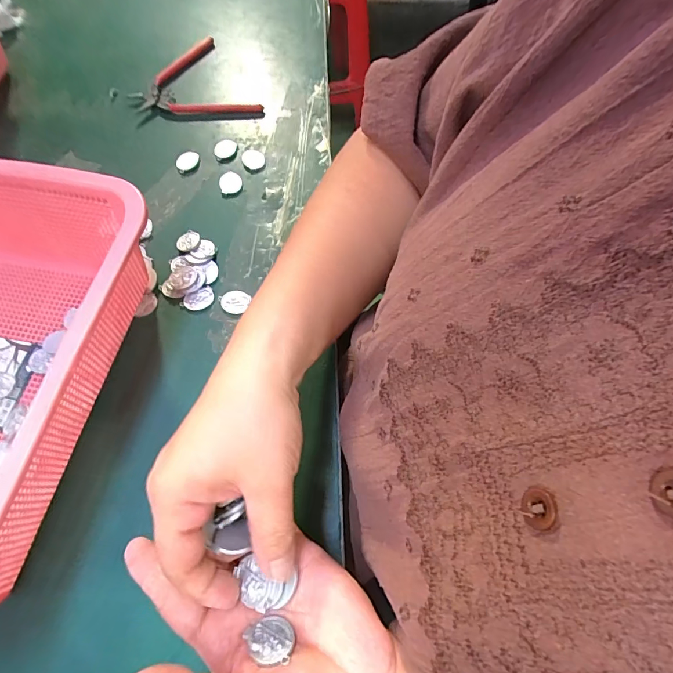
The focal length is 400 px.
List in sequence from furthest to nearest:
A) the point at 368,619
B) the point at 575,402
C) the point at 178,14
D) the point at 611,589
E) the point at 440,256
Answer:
1. the point at 178,14
2. the point at 368,619
3. the point at 440,256
4. the point at 575,402
5. the point at 611,589

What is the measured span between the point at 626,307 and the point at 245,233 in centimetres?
30.9

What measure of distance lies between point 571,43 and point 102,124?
46.0 centimetres

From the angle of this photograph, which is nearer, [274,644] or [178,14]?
[274,644]

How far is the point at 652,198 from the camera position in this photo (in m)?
0.121

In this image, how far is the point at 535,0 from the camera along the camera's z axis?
164 millimetres

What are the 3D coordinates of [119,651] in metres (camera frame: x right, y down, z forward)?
(-0.130, 0.189, 0.237)

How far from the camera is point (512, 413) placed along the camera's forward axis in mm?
143

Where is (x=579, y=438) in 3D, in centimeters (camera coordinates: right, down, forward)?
(7.8, 3.3, 12.7)

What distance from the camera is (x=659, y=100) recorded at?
127mm

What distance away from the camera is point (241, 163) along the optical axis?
40.0 centimetres

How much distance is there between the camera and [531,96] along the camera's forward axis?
16.3 centimetres

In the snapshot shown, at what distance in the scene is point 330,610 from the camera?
7.60 inches

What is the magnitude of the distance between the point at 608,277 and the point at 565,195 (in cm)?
3.3

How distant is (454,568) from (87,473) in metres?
0.259

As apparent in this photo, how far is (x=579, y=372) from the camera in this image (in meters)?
0.130

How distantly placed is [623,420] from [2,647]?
35.2 centimetres

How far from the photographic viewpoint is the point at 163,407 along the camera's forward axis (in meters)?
0.298

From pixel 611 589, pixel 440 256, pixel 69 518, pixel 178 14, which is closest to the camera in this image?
pixel 611 589

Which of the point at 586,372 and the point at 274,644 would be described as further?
the point at 274,644

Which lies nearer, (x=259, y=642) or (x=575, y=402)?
(x=575, y=402)

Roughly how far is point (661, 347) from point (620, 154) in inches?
2.56

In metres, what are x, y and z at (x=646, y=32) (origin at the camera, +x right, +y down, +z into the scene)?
(0.107, -0.105, 0.137)
